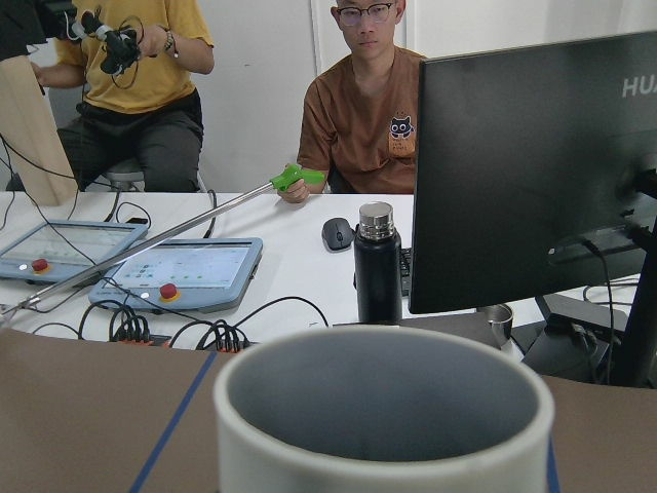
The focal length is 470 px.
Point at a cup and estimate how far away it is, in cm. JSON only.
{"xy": [356, 408], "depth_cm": 15.7}
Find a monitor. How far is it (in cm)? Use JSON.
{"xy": [537, 136], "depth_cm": 49.4}
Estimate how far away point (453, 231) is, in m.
0.544
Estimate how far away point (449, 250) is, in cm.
55.9
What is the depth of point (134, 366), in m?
0.621
